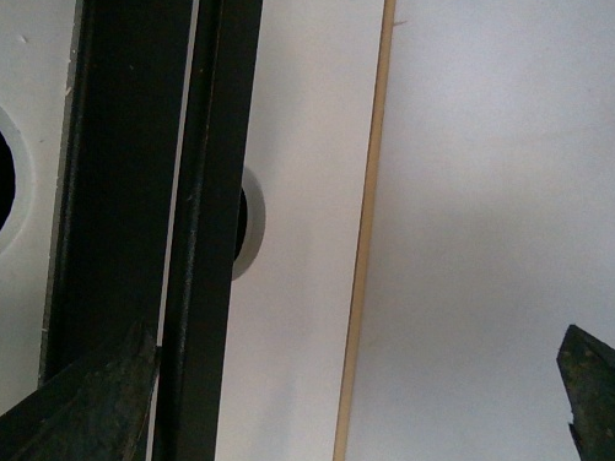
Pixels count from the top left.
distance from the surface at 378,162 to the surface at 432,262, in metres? approximately 0.063 m
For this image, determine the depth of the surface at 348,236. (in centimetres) approximately 25.4 cm
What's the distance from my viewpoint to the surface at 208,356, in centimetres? approximately 9.6 cm
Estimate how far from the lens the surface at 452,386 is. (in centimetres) approximately 24.2 cm
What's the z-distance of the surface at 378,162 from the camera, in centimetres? approximately 27.2 cm
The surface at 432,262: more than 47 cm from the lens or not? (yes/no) no
